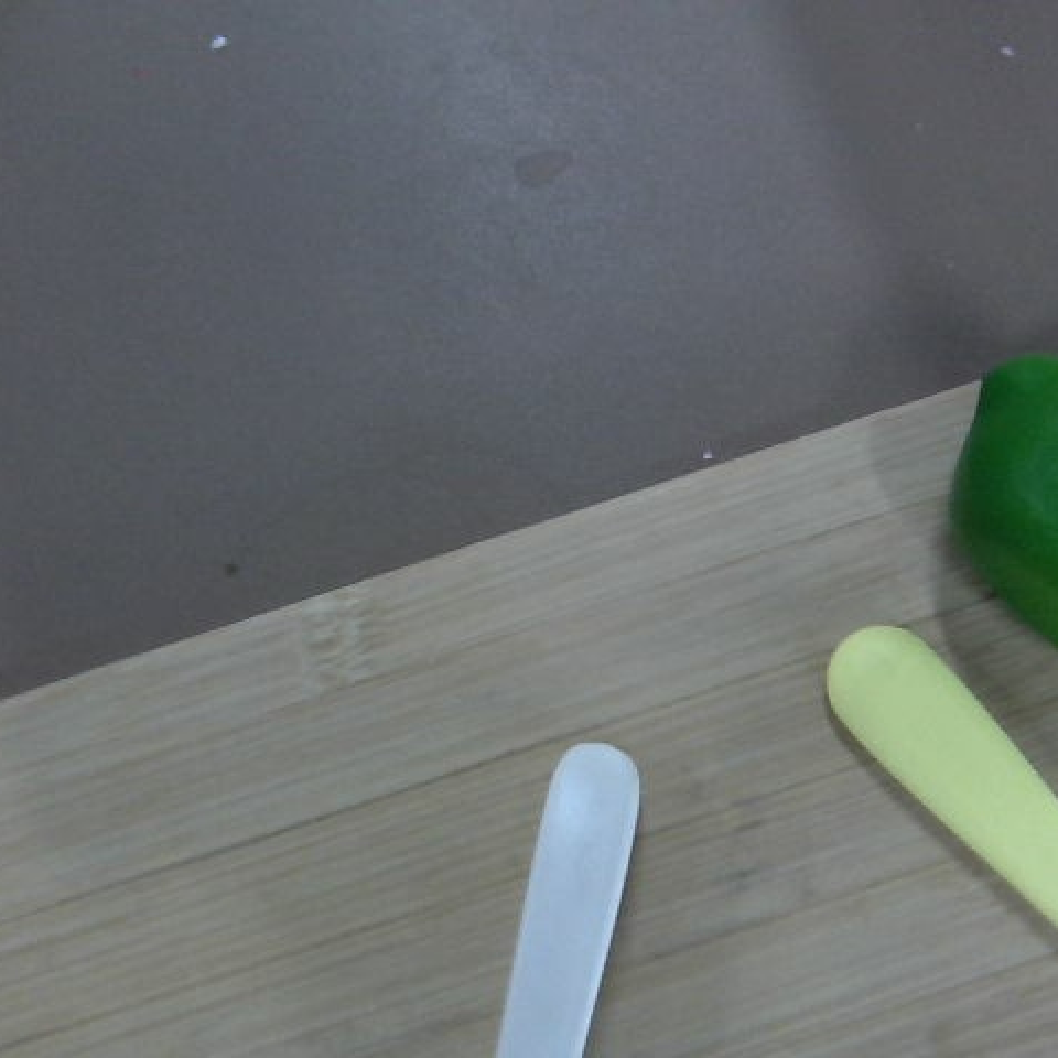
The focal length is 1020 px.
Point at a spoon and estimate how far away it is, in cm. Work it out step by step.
Pixel: (591, 803)
Edge pixels: (525, 895), (615, 914)
Span in the image = sqrt((615 - 525)^2 + (914 - 895)^2) = 92 px
Real span ≈ 1.6 cm
Distance from the camera = focal length * real span / span in the image = 1020 * 1.6 / 92 = 17.7 cm
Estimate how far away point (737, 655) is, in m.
0.201
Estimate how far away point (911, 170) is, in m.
0.231
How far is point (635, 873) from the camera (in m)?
0.196
